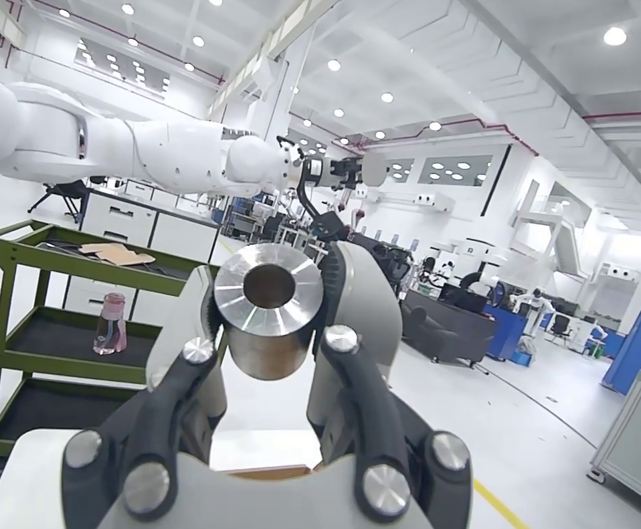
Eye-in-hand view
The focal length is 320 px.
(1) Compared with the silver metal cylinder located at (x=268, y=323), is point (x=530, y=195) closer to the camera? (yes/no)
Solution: no
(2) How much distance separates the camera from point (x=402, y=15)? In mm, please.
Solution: Maybe 3025 mm.
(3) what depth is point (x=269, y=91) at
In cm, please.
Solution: Close to 460.7 cm.
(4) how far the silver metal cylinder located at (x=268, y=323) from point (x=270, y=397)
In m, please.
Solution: My estimate is 1.955 m.
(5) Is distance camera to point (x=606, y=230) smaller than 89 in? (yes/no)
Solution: no
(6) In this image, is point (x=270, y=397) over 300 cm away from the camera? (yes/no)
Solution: no
